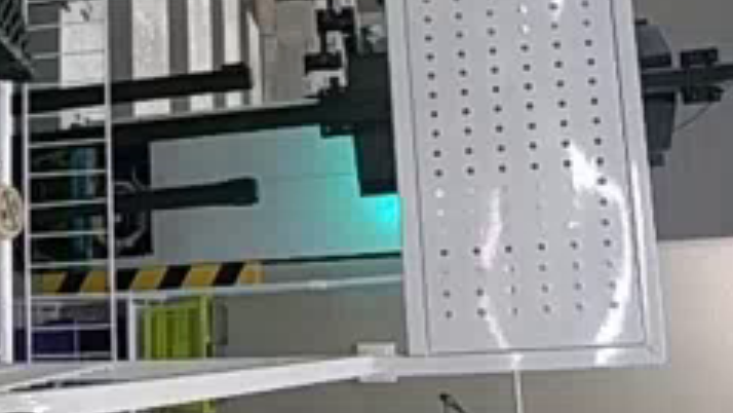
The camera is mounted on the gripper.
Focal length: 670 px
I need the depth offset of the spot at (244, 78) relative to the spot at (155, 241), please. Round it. Roughly -0.5 metres
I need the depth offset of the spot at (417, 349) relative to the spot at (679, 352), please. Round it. Roughly -1.6 metres
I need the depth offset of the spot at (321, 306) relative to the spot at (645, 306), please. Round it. Roughly 1.7 metres
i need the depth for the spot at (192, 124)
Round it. Roughly 1.5 metres
